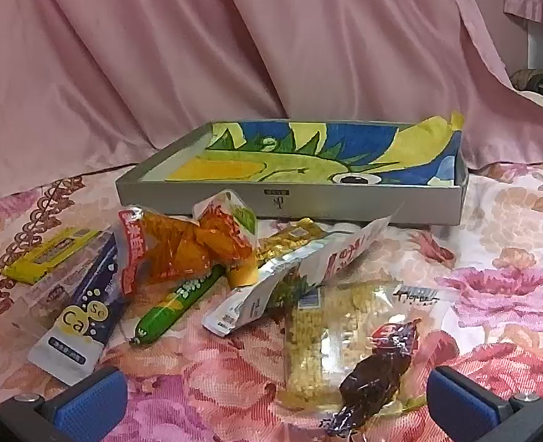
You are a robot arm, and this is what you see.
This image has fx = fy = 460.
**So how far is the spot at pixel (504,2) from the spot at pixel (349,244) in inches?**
28.2 inches

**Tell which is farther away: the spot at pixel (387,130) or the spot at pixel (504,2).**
the spot at pixel (504,2)

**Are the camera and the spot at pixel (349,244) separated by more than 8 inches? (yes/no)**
yes

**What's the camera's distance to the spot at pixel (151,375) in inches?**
10.9 inches

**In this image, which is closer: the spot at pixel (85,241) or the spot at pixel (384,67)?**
the spot at pixel (85,241)

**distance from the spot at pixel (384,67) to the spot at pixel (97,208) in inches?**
16.6 inches

